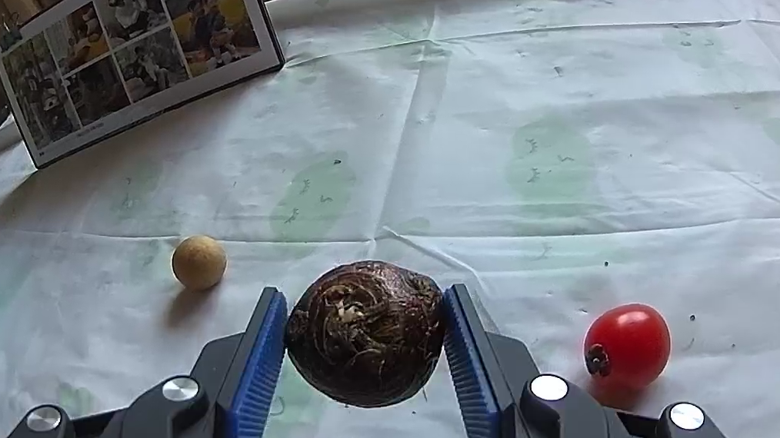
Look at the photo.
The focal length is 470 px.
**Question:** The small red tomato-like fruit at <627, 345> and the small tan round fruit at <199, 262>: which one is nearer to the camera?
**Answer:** the small red tomato-like fruit

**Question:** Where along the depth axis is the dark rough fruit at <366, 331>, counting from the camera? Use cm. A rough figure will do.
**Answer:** 10 centimetres

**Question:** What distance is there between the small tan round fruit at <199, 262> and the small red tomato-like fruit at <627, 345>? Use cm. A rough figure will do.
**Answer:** 18 centimetres

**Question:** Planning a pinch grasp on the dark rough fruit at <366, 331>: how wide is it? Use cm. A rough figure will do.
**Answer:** 4 centimetres

